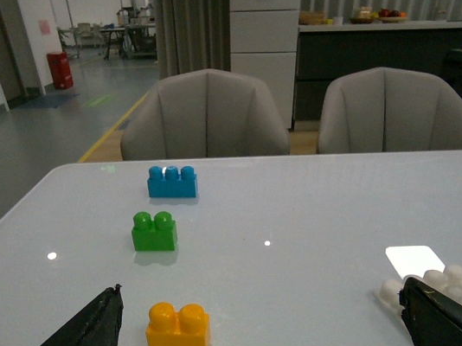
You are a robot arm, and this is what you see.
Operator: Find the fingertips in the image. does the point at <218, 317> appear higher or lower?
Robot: lower
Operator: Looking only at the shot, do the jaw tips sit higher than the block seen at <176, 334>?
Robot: yes
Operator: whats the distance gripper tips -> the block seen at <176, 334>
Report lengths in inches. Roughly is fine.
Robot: about 11 in
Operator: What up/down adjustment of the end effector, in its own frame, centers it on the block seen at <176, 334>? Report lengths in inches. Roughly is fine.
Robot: down 9 in
